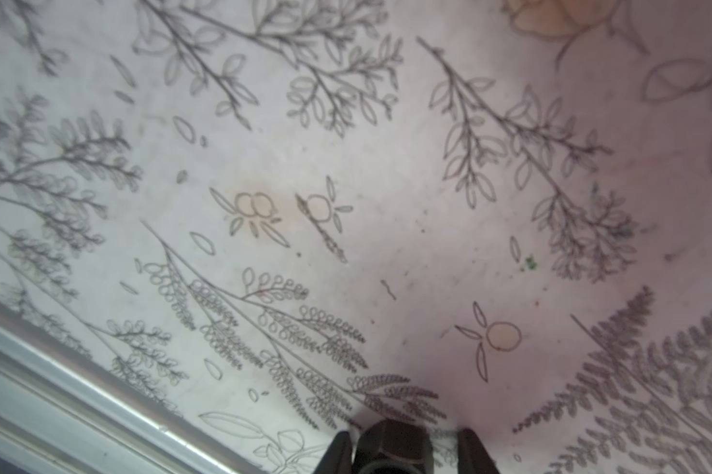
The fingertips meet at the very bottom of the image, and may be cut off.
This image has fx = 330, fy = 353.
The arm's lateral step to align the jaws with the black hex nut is 0.004 m to the left.
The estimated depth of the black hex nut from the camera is 0.089 m.
